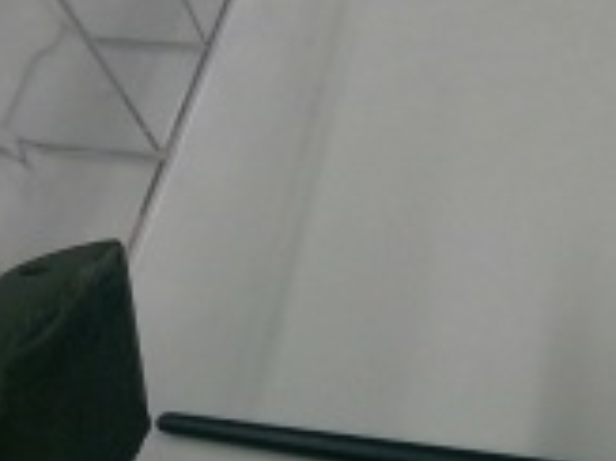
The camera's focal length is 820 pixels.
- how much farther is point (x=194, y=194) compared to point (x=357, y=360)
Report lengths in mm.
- about 39 millimeters
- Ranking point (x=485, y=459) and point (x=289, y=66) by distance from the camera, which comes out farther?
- point (x=289, y=66)
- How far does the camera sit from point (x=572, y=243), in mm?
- about 200 millimeters
